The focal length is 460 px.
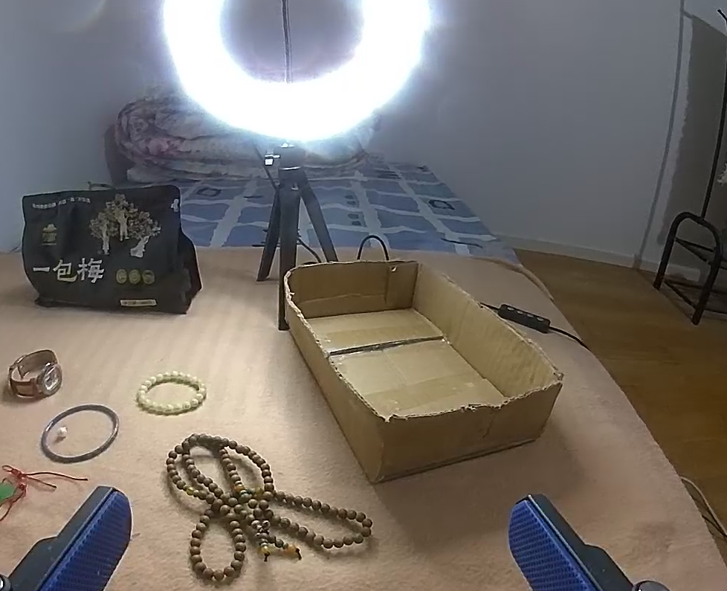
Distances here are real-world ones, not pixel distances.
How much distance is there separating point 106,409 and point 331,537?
225 mm

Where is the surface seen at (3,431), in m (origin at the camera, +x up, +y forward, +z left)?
(-0.109, 0.294, 0.313)

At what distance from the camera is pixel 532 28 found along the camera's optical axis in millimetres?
1522

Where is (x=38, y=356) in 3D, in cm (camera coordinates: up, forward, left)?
(-5.2, 37.7, 32.9)

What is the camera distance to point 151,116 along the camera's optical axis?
1111 millimetres

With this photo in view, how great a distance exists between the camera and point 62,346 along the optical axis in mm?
419

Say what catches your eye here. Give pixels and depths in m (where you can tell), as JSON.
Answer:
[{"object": "brown wooden bead necklace", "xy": [237, 510]}, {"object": "clothes rack", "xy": [726, 89]}, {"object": "empty cardboard box", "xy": [461, 436], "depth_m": 0.304}]

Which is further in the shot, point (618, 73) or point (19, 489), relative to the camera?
point (618, 73)

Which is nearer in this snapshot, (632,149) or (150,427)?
(150,427)

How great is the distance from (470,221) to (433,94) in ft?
2.79

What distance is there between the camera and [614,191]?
72.32 inches

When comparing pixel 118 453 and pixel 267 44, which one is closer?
pixel 118 453

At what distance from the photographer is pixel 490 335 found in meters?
0.43

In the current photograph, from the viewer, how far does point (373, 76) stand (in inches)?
16.94

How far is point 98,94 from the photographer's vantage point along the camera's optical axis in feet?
3.42

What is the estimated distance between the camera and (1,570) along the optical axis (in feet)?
0.60

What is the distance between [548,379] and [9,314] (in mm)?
626

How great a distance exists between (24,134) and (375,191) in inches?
34.73
